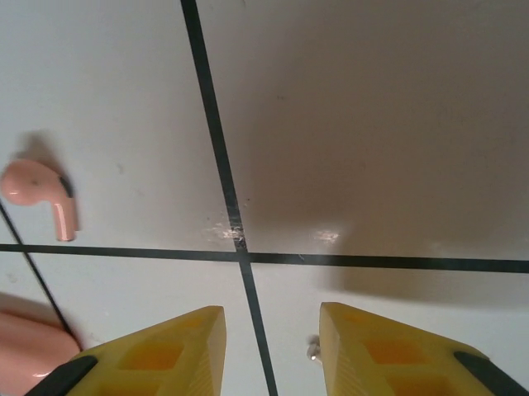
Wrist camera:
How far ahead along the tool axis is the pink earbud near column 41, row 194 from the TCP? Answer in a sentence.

Counting only the direction the gripper points, the pink earbud near column 41, row 194 is ahead of the jaw tips by 1.1in.

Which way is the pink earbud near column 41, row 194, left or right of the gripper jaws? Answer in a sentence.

From the hand's current position, the pink earbud near column 41, row 194 is to the left.

